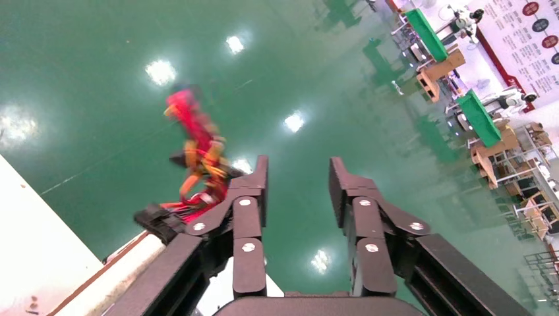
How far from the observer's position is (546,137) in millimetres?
5852

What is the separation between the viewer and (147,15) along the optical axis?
5.320 feet

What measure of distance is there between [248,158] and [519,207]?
21.358ft

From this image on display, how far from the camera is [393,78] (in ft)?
12.962

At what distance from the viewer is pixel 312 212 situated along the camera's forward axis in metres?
1.826

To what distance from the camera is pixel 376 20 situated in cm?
438.0

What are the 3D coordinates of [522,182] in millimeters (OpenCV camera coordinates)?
(4910, 425, 5799)

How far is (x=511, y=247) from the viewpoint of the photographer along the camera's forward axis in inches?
177.18

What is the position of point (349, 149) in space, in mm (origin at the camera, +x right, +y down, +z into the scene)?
(574, -103, 2444)

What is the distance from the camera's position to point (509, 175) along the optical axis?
18.673 ft

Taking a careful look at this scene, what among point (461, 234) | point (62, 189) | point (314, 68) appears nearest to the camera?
point (62, 189)

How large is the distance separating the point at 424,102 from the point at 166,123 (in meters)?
4.349

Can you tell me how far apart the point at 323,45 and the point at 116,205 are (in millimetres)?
2494

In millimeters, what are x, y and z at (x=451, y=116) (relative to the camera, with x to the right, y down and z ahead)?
(3184, -830, 5335)

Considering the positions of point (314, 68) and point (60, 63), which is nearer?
point (60, 63)

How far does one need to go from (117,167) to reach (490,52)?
6.949 metres

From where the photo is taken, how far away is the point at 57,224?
0.458 m

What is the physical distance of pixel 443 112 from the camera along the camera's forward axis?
5112mm

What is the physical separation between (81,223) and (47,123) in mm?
416

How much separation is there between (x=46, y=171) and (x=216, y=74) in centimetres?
104.3

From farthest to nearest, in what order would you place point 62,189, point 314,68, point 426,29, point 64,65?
point 426,29
point 314,68
point 64,65
point 62,189

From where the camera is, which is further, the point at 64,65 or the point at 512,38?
the point at 512,38

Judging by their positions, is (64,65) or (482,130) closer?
(64,65)
